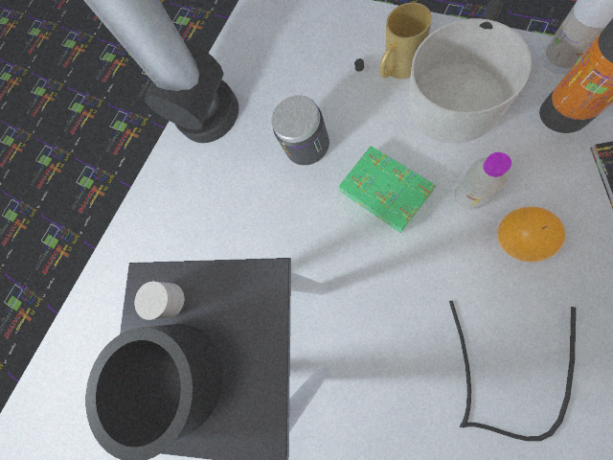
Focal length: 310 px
In terms of distance from the camera, does the pot @ (466, 77) exceed the bottle @ (483, 180)?
=> yes
Please determine whether the cylinder @ (159, 300) is closer to the camera than the jar @ (301, 129).
=> yes
Is the spot at (601, 6) or is the spot at (493, 86) the farther one from the camera? Use a full sentence.
=> Comparing the spot at (601, 6) with the spot at (493, 86), the object at greater depth is the spot at (493, 86).
How far is the spot at (48, 400) from me, looking through this camera? Tell me briefly.
=> The scene depth at the spot at (48, 400) is 62 cm.
distance camera the spot at (357, 277)
Use a full sentence.
=> The camera is separated from the spot at (357, 277) by 54 cm.
